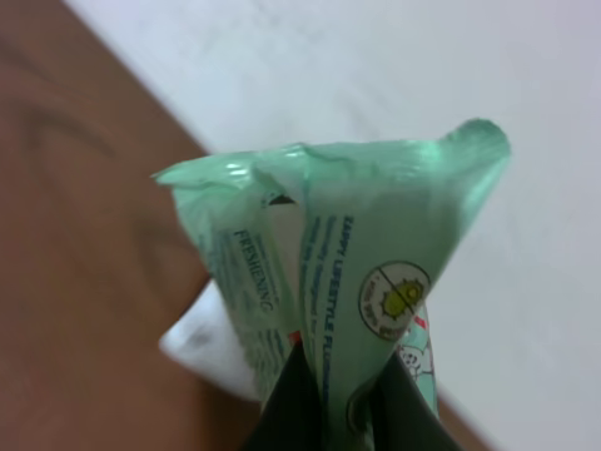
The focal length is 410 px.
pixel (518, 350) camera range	35.0 centimetres.
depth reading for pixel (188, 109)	37.8 centimetres.
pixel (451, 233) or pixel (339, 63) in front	Pixel (451, 233).
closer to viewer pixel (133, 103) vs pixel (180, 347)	Pixel (180, 347).
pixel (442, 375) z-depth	41.4 centimetres.
